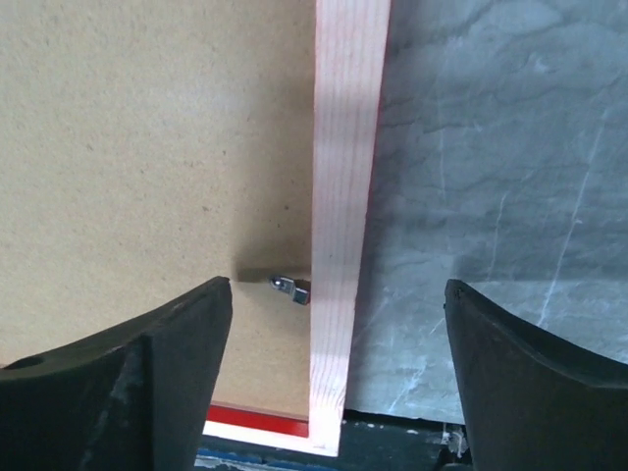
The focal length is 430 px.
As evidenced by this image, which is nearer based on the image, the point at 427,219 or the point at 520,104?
the point at 520,104

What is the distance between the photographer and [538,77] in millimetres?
105

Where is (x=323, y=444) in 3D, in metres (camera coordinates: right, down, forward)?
(0.005, 0.106, 0.215)

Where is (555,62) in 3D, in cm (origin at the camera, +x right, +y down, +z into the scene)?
(6.1, -4.4, 10.2)

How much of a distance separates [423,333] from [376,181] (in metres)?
0.07

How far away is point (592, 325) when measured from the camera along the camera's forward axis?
0.15 metres

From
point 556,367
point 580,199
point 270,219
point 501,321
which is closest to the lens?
point 556,367

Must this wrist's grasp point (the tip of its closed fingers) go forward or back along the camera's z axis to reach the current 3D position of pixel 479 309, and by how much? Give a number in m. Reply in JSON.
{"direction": "back", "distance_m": 0.042}

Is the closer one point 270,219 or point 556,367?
point 556,367

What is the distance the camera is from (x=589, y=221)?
127 millimetres

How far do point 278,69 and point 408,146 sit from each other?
0.04 metres

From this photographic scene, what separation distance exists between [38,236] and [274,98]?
114 mm

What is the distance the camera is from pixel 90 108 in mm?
136

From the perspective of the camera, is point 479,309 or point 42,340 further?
point 42,340

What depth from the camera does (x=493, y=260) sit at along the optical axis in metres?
0.14

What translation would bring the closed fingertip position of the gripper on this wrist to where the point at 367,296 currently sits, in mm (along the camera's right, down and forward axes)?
(13, 6, 18)

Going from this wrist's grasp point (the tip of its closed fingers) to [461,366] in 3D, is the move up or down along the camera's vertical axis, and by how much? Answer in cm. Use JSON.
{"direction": "down", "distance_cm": 2.0}

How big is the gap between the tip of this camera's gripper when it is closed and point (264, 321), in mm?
45

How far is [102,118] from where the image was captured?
137mm

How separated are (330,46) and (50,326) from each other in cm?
19.1

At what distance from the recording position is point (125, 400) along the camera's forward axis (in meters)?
0.08

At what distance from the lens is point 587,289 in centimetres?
14.3

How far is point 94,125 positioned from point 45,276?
8.4 cm

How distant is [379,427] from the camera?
223 millimetres

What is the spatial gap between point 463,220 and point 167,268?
0.11 meters

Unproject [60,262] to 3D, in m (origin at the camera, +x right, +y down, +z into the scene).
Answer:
(-0.102, 0.011, 0.181)

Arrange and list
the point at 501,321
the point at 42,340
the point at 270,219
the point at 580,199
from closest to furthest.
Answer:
the point at 501,321 < the point at 580,199 < the point at 270,219 < the point at 42,340
